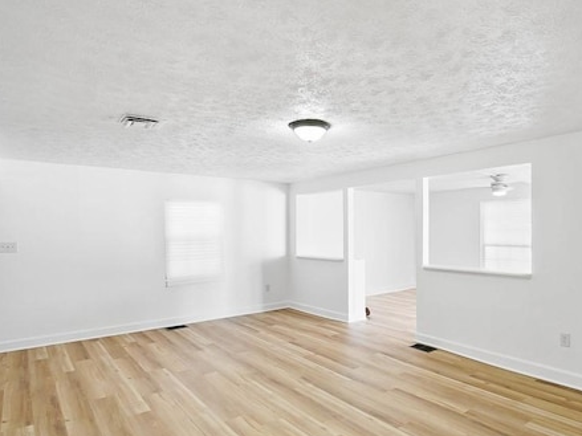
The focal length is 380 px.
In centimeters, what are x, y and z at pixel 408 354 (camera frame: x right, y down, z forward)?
(143, 165, 435)

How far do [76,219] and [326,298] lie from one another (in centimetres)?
394

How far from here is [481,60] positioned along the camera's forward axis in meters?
2.08

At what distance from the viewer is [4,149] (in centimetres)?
461

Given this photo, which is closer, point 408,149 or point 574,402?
point 574,402

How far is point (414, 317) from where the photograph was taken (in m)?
6.20

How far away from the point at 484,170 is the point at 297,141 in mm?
2158

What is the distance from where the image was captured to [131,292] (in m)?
5.94

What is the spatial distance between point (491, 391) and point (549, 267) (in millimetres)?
1377

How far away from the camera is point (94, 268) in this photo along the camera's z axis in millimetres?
5695

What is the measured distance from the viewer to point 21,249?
208 inches

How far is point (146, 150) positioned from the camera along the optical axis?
4.57 metres

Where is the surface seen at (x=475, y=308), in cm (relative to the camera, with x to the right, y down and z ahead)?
(216, 106, 417)

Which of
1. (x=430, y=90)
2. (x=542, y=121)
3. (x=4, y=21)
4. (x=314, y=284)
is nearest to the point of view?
(x=4, y=21)

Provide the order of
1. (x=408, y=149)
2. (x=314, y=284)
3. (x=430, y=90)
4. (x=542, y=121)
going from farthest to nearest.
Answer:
(x=314, y=284), (x=408, y=149), (x=542, y=121), (x=430, y=90)

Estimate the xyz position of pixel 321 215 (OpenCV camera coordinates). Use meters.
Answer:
(0.74, -0.04, 8.66)

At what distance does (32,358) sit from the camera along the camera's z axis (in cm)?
480

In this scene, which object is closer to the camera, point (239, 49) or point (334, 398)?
point (239, 49)

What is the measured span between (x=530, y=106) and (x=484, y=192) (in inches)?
218

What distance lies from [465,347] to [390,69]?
11.3ft

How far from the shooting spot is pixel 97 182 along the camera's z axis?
576cm

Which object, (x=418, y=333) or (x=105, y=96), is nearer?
(x=105, y=96)

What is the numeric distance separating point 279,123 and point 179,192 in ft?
11.2
